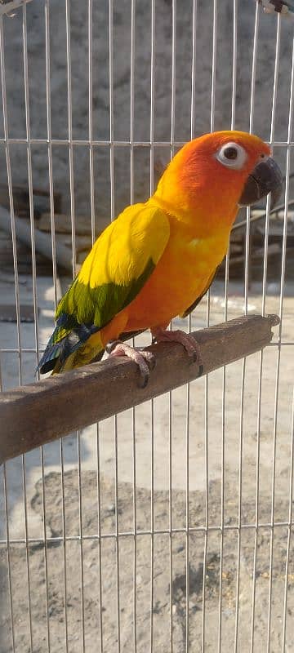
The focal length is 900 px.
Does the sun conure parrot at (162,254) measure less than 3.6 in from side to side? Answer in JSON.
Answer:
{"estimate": true}
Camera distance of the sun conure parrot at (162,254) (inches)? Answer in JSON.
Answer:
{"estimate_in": 21}
